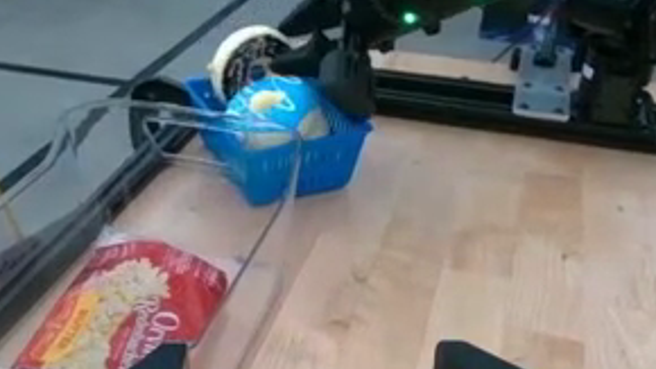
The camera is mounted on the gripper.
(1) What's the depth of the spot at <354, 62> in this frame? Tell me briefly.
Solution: Depth: 22.1 inches.
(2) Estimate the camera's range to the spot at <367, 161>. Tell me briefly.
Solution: That's 25.6 inches.
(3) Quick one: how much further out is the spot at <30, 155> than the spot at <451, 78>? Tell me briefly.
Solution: 60.8 inches farther.
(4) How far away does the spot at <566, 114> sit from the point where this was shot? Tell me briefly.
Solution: 27.5 inches.
